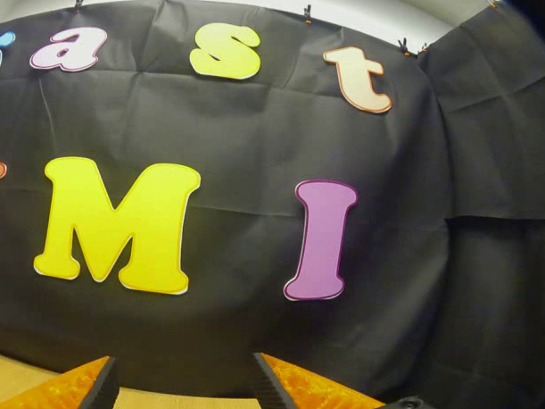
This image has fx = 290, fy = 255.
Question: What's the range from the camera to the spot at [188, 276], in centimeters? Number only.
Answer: 52.2

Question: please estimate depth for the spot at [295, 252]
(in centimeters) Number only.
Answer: 58.0

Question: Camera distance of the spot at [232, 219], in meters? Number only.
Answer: 0.558

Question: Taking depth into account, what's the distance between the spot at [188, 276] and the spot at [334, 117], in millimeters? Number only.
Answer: 548

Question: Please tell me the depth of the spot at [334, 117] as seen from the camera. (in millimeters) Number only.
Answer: 688

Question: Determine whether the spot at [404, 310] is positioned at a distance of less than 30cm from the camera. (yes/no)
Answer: no

